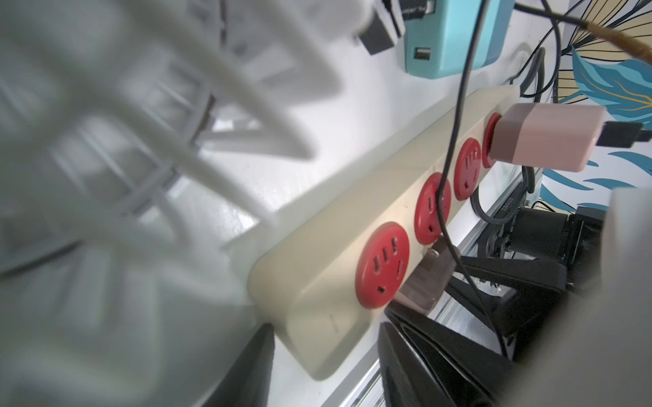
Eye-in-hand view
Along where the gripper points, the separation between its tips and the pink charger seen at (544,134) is 7.3 cm.
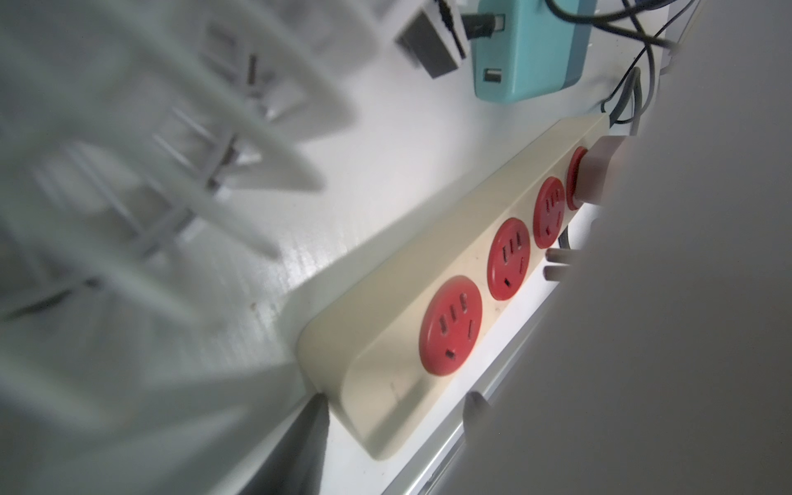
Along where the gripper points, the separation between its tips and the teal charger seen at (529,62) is 7.7 cm.
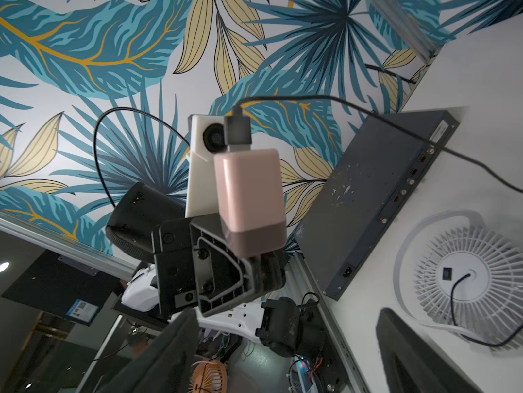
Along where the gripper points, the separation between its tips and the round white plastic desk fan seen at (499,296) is 10.1 cm.
